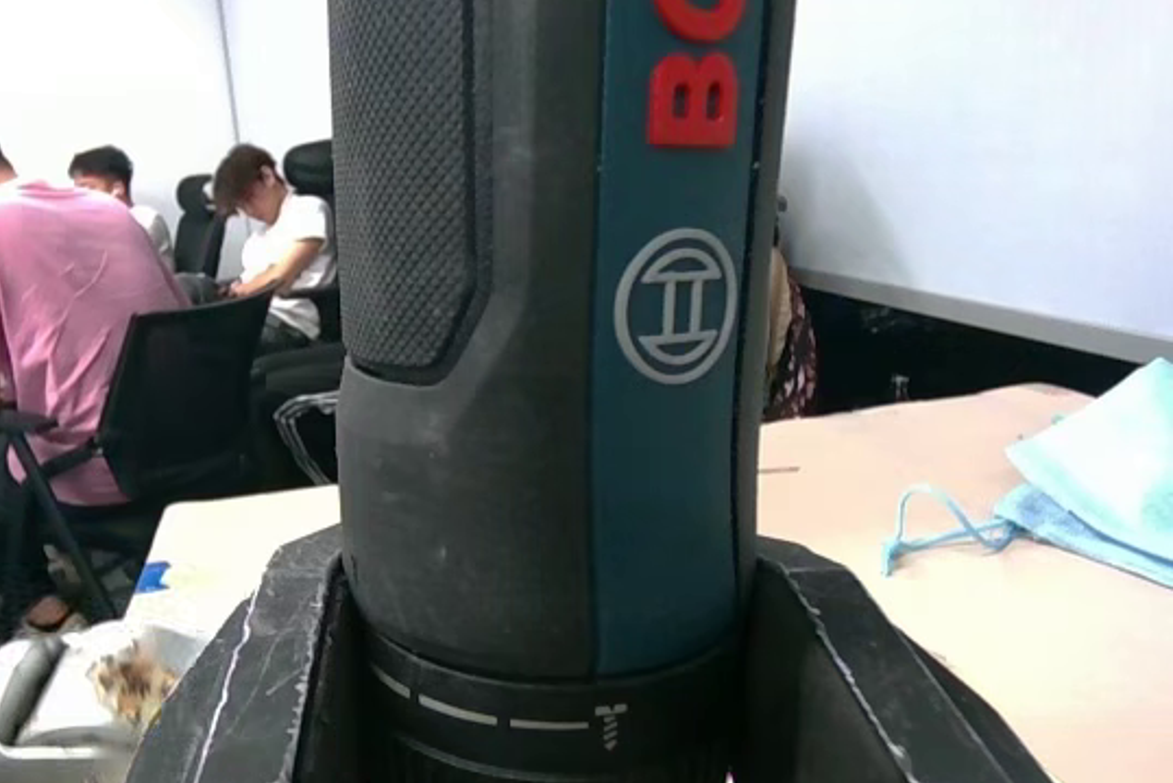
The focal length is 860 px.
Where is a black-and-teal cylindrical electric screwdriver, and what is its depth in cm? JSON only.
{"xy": [559, 103], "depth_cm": 5.7}
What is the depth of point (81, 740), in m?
0.241
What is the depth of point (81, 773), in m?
0.240
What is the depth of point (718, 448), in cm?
6.8
